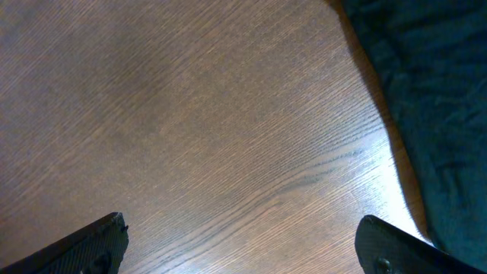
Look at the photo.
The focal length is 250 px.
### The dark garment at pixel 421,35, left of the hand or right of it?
right

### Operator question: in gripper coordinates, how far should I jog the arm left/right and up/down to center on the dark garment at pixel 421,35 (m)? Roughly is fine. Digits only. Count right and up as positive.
(0.15, 0.06)

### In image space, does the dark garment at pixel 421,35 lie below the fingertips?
no

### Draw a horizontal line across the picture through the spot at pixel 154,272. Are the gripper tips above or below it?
above

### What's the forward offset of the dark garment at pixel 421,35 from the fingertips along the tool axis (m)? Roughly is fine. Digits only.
0.15

